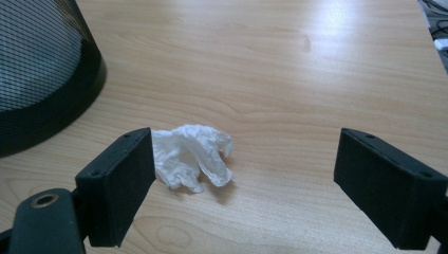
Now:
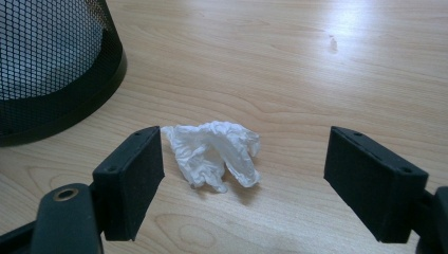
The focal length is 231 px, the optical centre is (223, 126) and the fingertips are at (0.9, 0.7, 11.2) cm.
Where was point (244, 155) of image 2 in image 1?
[214, 156]
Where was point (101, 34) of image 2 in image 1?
[80, 44]
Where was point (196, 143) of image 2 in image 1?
[170, 146]
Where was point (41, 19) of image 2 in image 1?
[16, 31]
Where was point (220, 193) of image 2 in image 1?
[196, 193]
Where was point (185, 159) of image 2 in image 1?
[160, 162]
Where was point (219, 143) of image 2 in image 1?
[191, 145]
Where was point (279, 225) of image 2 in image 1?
[253, 221]
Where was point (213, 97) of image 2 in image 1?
[191, 101]
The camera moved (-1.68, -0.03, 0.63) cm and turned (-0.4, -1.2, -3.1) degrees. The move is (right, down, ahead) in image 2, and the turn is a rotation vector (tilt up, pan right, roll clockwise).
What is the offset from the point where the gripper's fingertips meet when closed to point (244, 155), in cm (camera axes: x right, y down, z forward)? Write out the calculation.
Match in image 1: (214, 156)
Lens distortion: small
With the camera's turn undone = (214, 156) rotated by (0.4, 1.2, 3.1) degrees = (217, 154)
Parallax in x = 217 - 244 = -27 px
Pixels from centre = 217 - 223 = -6 px
Depth = (focal length × move right - pixels from centre × move ahead) / parallax = (231 × (-1.68) - (-6) × 0.63) / (-27) = (-388.08 - (-3.78)) / (-27) = -384.3 / (-27) = 14.2 cm
Right of the camera = (x - centre x) × depth / focal length = (244 - 223) × 14.2 / 231 = 1.3 cm
Down from the camera = (y - centre y) × depth / focal length = (155 - 126) × 14.2 / 231 = 1.8 cm
From the fingertips = (right, down, depth) - fingertips = (1.3, 1.8, 14.2) - (0.9, 0.7, 11.2) = (0.4, 1.1, 3.0) cm
Would closing now pinch that exact spot? no
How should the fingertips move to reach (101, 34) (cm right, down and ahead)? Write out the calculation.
Match in image 1: (80, 44)
Lens distortion: small, but the parallax is too slight for a reliable depth
Estimated depth ≈ 25.3 cm
Right of the camera ≈ -13.5 cm
Down from the camera ≈ -10.2 cm
From the fingertips = (right, down, depth) - fingertips = (-13.5, -10.2, 25.3) - (0.9, 0.7, 11.2) = (-14.4, -10.9, 14.1) cm
Would closing now pinch that exact spot? no
